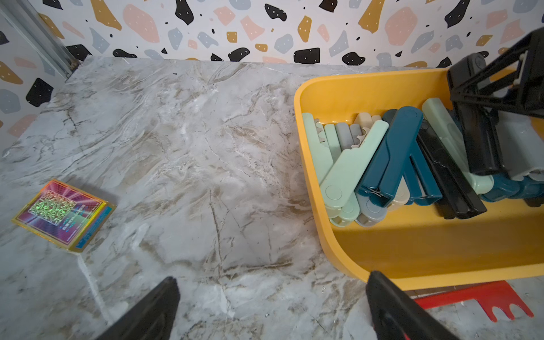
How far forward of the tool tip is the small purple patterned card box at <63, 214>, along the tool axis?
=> 12.1 centimetres.
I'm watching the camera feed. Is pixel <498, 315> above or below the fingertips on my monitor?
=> Below.
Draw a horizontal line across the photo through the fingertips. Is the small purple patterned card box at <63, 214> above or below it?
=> Above.
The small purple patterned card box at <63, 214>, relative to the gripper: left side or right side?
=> Left.
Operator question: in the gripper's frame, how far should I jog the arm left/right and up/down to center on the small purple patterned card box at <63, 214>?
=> 24.5 centimetres left, then 5.2 centimetres down.
